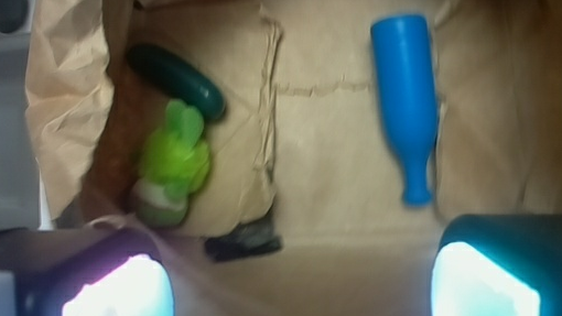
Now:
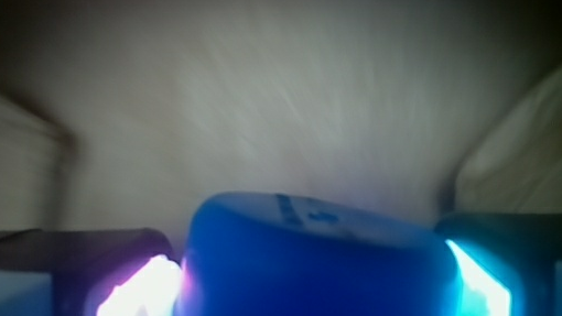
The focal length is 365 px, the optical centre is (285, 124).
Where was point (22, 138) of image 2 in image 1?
[260, 26]
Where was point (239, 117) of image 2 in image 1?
[346, 12]
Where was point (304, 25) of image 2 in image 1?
out of view
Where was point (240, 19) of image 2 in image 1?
out of view
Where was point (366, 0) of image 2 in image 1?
out of view
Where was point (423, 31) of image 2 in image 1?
out of view
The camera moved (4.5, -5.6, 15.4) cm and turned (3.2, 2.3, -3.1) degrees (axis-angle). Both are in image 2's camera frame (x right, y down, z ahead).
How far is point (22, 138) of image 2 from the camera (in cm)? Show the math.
In image 1: (260, 26)
Lens distortion: too large to triangulate
Depth by eye ~ 9.1 cm
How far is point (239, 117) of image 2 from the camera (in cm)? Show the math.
In image 1: (346, 12)
Lens distortion: small
Without the rotation = (346, 12) rotated by (-3.2, -2.3, 3.1) degrees = (336, 38)
Parallax in x = 336 - 239 = 97 px
Pixels from centre = 336 - 285 = 51 px
Depth = (focal length * move right - pixels from centre * move ahead) / parallax = (365 * 4.5 - 51 * 15.4) / 97 = (1642.5 - 785.4) / 97 = 857.1 / 97 = 8.8 cm
